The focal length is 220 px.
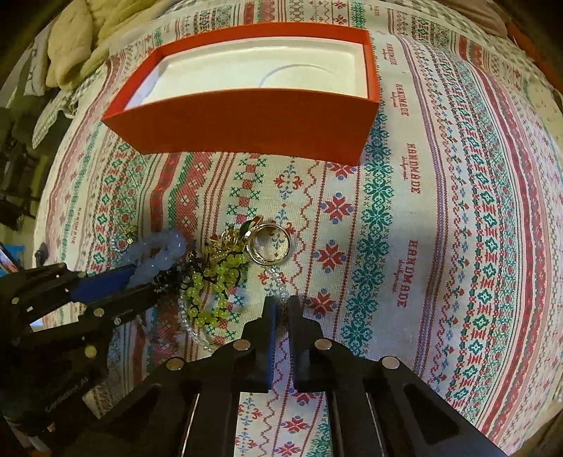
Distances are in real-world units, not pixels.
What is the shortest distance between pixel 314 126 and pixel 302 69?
0.053 meters

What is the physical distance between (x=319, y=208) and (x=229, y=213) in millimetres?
53

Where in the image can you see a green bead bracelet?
(214, 281)

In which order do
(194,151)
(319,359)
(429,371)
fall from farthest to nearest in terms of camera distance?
(194,151) → (429,371) → (319,359)

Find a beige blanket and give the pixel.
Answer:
(73, 38)

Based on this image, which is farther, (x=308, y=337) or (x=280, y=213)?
(x=280, y=213)

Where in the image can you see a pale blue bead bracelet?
(158, 253)

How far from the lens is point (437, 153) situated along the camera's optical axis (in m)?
0.113

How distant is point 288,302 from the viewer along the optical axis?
0.112 metres

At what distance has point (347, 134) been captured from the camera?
0.095 meters

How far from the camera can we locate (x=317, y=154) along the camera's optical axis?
0.119 metres

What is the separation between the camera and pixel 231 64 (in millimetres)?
106

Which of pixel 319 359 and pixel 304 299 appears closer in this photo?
pixel 319 359

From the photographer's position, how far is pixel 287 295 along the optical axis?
0.119m

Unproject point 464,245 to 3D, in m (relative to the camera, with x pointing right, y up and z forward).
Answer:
(0.116, 0.001, 0.102)

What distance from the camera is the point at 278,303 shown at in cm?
11.8

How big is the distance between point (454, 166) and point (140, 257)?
0.235 meters

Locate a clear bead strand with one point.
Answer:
(277, 285)

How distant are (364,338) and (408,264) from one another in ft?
0.160

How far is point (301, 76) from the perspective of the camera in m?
0.101

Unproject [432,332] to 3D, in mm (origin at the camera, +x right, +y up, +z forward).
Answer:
(91, -51, 100)

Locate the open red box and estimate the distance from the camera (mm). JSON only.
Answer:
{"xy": [246, 119], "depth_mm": 98}
